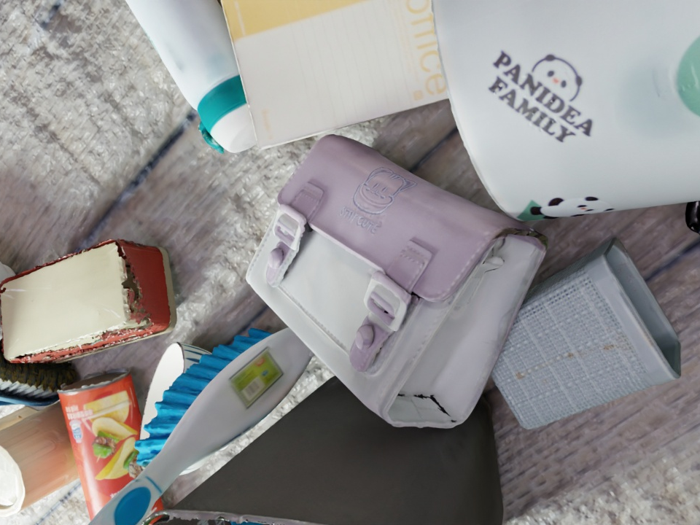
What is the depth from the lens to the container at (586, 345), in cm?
46.9
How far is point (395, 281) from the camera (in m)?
0.423
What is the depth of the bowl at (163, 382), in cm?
60.4
